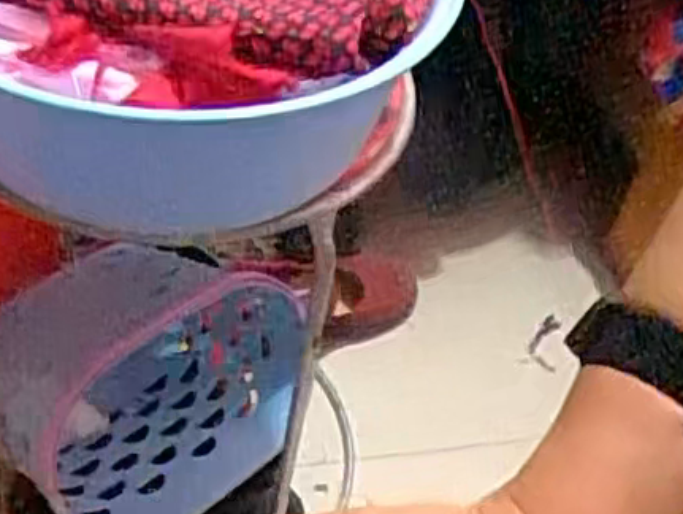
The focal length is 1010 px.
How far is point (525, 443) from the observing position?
105.0cm

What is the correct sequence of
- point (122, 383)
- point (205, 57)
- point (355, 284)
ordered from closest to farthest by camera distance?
1. point (205, 57)
2. point (122, 383)
3. point (355, 284)

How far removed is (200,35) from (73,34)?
0.069 meters

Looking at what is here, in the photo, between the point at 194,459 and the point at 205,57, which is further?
the point at 194,459

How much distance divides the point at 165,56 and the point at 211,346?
46.0cm

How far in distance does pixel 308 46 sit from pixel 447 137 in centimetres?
58.3

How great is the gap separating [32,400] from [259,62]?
1.602 ft

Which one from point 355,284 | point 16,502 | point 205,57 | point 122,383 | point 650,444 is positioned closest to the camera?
point 650,444

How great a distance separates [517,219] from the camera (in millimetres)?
1181

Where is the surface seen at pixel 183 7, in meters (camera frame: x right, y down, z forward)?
(-0.075, -0.118, 0.480)

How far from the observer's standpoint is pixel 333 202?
56.3cm

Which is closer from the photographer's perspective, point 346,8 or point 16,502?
point 346,8

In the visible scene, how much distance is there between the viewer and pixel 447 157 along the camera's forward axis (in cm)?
105.7

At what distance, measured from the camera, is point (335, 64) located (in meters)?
0.471

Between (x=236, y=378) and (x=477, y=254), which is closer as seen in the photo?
(x=236, y=378)

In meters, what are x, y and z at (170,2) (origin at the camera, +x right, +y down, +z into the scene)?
(-0.081, -0.121, 0.482)

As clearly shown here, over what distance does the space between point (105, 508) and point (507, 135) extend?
560 mm

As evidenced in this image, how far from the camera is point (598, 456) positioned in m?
0.346

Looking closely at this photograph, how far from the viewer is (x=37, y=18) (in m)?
0.500

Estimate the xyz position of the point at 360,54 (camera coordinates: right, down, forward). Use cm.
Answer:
(0.8, -9.2, 47.0)

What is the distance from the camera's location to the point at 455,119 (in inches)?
40.09

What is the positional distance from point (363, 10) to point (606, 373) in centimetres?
20.7

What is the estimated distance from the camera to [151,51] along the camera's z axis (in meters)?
0.483
